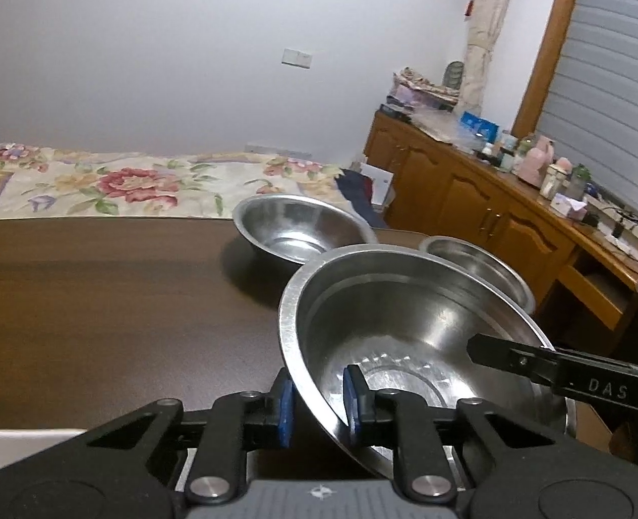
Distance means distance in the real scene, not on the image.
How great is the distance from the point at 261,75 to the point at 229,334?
197.1 cm

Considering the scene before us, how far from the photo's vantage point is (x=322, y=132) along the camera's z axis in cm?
220.0

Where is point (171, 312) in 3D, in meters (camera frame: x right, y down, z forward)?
(-0.106, 0.036, 0.255)

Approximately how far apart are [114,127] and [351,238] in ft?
6.256

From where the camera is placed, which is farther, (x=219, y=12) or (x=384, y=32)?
(x=384, y=32)

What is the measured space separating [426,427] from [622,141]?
1.847 metres

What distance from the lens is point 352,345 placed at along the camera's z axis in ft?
0.734

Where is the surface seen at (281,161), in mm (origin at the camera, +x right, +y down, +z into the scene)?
(-143, -376, 1415)

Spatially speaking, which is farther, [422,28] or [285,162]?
[422,28]

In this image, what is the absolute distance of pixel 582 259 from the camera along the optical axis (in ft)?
3.517

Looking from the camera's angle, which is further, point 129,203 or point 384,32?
point 384,32

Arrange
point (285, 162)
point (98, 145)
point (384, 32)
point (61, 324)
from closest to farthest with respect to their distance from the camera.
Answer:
1. point (61, 324)
2. point (285, 162)
3. point (98, 145)
4. point (384, 32)

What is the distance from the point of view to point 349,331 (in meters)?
0.227

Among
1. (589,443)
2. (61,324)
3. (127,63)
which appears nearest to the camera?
(61,324)

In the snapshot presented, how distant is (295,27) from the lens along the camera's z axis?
178.3cm

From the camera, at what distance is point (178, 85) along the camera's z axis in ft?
5.746

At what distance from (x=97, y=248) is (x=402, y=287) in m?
0.256

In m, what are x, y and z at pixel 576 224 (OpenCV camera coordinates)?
(0.960, -0.153, 1.168)

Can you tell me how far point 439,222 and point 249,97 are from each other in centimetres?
121.7

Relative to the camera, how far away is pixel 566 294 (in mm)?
1174

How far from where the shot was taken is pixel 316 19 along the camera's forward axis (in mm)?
1794

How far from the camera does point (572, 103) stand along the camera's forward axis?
1.445 m

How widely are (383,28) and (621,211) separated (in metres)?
1.632
